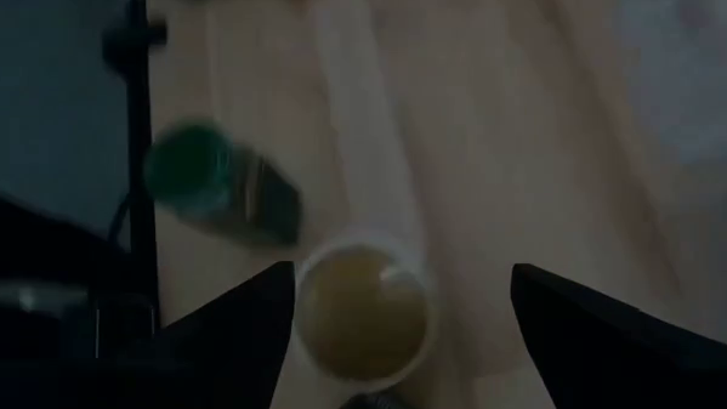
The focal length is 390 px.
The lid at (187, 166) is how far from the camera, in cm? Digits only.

18.7

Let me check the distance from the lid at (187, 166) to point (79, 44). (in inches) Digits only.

11.6

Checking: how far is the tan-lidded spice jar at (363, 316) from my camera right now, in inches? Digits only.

5.7

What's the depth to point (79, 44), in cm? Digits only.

37.6

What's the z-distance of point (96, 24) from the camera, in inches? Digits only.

14.9

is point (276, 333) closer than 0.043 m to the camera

nope

